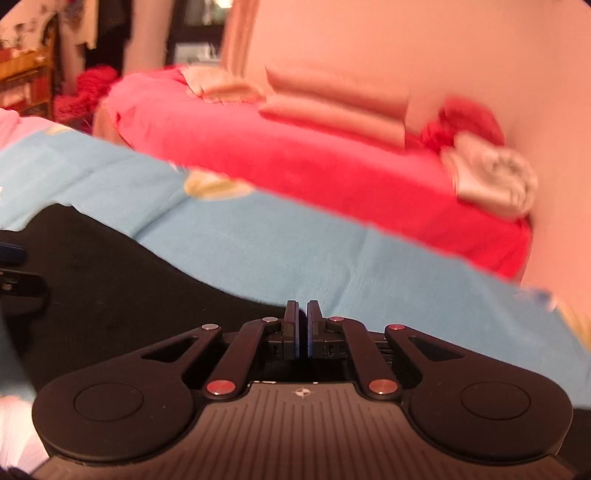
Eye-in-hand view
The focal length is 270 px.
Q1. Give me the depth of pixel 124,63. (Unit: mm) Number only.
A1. 1560

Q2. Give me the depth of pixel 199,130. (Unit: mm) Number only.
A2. 828

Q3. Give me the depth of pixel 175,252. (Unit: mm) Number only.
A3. 265

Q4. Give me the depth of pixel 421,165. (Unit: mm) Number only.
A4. 783

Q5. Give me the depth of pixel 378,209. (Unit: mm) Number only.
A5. 738

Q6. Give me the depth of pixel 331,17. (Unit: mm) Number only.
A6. 1054

